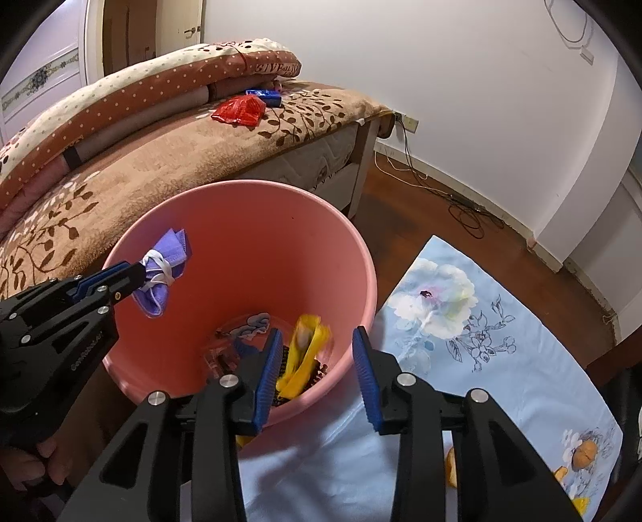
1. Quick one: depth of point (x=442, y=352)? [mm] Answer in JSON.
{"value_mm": 178}
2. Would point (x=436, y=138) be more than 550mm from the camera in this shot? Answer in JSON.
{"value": true}
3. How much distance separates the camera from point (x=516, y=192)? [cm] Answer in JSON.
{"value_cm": 107.9}
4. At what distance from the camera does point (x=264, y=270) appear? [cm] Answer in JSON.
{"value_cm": 30.6}
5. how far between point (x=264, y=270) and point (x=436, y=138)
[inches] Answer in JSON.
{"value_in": 56.6}
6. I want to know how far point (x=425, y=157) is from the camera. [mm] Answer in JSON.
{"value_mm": 1336}
